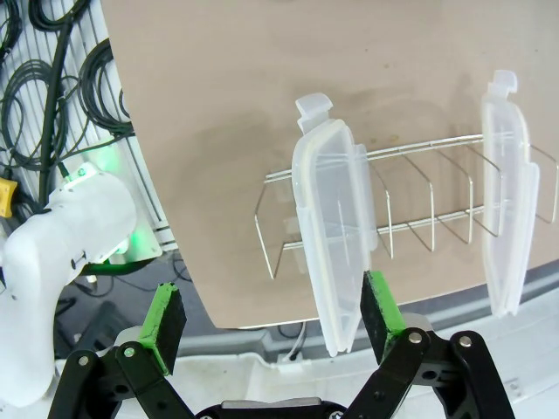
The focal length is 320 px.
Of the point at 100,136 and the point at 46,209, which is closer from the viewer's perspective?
the point at 46,209

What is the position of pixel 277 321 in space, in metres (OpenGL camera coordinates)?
(-0.009, -0.151, -0.436)

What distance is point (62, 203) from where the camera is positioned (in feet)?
1.380

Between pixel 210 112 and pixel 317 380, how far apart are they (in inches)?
60.37

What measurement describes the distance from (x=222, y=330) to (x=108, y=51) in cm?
167.8

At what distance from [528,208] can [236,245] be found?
1.061 feet

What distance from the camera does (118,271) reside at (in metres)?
0.566

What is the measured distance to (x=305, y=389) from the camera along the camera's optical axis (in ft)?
4.806

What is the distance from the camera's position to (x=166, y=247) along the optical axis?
1.959ft

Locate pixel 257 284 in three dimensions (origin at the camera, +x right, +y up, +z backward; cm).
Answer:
(-3.5, -9.1, -41.5)

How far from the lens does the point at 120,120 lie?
492 millimetres

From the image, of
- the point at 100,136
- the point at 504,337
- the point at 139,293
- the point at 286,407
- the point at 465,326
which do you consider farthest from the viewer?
the point at 139,293

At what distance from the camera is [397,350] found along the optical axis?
0.087m

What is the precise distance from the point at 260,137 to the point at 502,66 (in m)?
0.294

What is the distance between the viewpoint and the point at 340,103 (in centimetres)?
31.8

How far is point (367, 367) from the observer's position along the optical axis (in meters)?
1.493

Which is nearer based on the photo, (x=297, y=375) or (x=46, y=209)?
(x=46, y=209)
